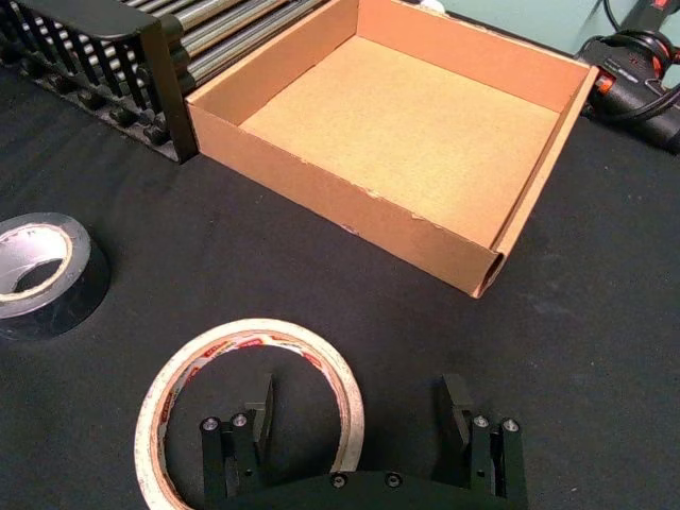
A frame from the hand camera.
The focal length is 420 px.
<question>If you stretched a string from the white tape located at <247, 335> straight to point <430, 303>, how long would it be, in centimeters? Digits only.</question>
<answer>9.5</answer>
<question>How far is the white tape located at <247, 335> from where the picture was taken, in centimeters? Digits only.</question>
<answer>20.1</answer>
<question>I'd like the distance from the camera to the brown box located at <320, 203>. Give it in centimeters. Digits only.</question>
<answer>24.1</answer>
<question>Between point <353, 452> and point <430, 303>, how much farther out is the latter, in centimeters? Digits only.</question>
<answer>4.7</answer>
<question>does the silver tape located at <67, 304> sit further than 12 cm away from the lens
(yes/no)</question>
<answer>yes</answer>
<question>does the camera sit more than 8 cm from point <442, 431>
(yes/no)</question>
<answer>yes</answer>
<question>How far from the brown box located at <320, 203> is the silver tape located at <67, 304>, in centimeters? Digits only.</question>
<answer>13.5</answer>
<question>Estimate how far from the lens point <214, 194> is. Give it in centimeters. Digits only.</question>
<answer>25.5</answer>
